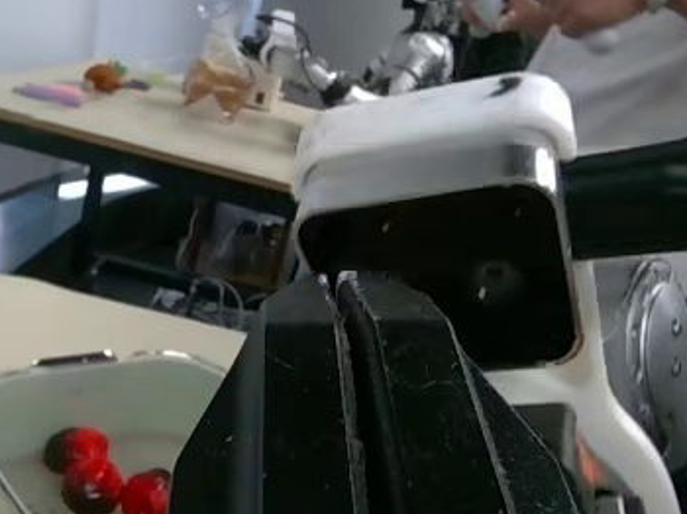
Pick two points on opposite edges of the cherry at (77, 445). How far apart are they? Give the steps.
True span ≈ 3.0 cm
Edge pixels: (44, 458), (105, 435)
Apparent span = √((105 − 44)² + (458 − 435)²) = 65 px
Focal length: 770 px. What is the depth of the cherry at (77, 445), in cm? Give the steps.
Distance = focal length × true span ÷ apparent span = 770 × 3.0 ÷ 65 = 35.5 cm
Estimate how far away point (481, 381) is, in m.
0.070
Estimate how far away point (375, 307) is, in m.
0.078
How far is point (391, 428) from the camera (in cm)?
6.4
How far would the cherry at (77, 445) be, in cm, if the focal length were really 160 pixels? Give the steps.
Distance = focal length × true span ÷ apparent span = 160 × 3.0 ÷ 65 = 7.4 cm
